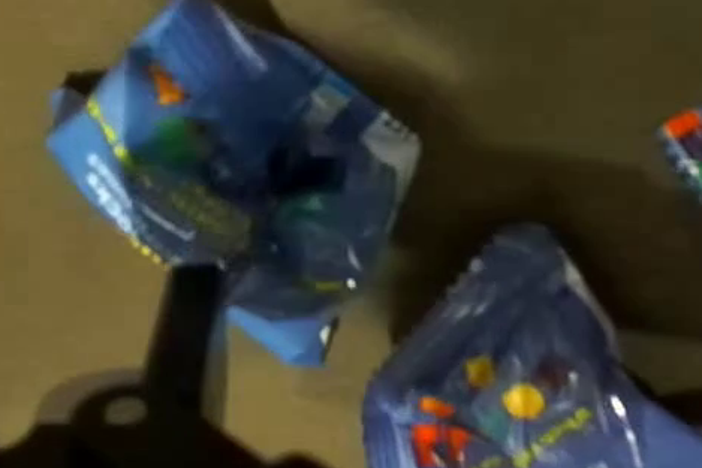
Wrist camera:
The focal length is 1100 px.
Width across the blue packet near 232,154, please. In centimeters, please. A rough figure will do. 5 centimeters
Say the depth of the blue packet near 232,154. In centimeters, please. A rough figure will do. 17 centimeters
